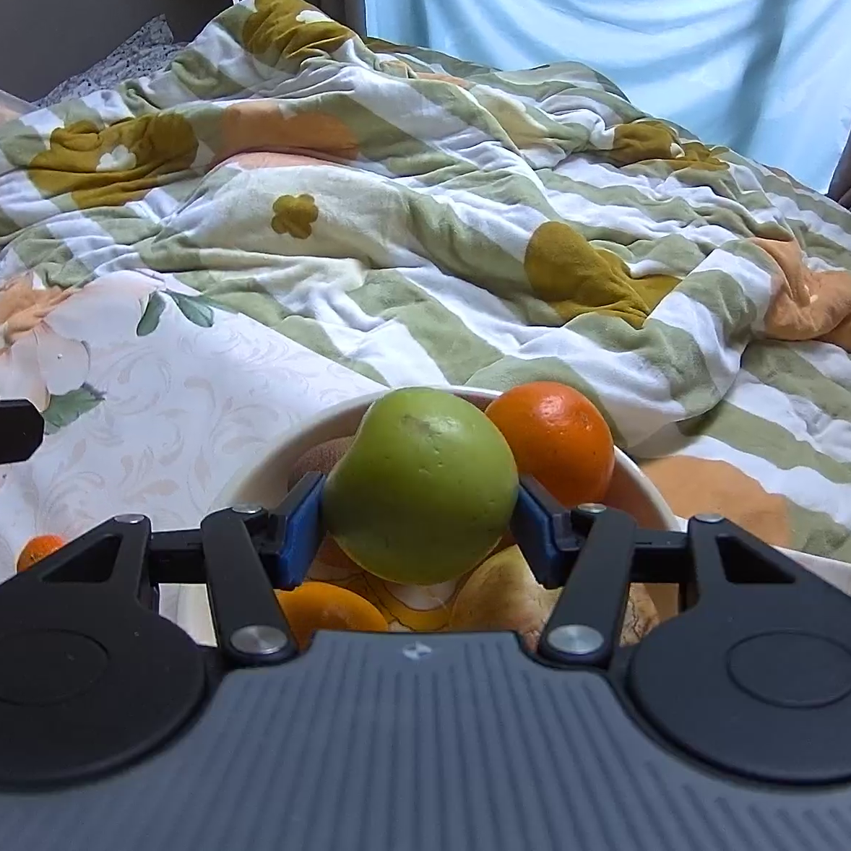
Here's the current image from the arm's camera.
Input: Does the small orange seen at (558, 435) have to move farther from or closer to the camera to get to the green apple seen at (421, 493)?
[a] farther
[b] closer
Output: b
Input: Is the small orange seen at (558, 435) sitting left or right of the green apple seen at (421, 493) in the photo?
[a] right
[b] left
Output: a
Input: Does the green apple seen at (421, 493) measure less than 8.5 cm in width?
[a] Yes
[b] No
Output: a
